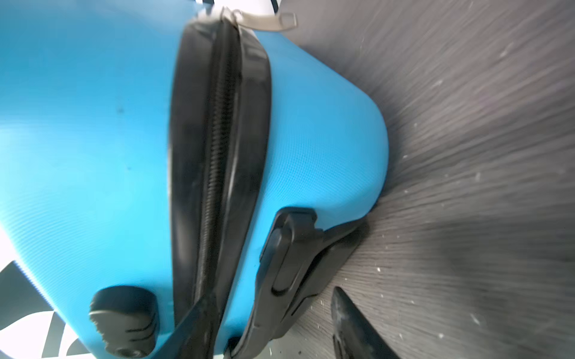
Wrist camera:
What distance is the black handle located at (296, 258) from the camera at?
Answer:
10.1 cm from the camera.
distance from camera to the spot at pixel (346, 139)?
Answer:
Close to 10.2 cm.
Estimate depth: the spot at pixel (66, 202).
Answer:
7.6 cm.
